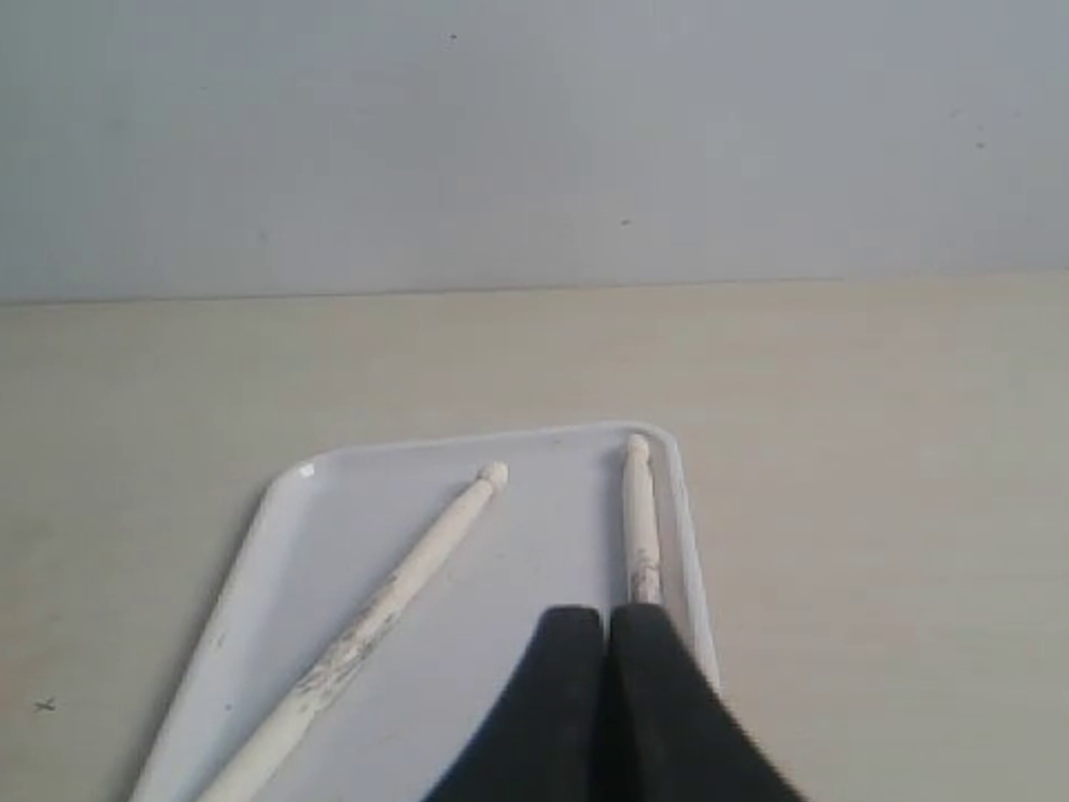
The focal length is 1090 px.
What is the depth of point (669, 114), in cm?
63.9
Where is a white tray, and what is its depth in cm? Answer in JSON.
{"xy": [335, 524], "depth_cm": 50.2}
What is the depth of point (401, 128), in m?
0.671
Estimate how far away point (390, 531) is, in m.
0.493
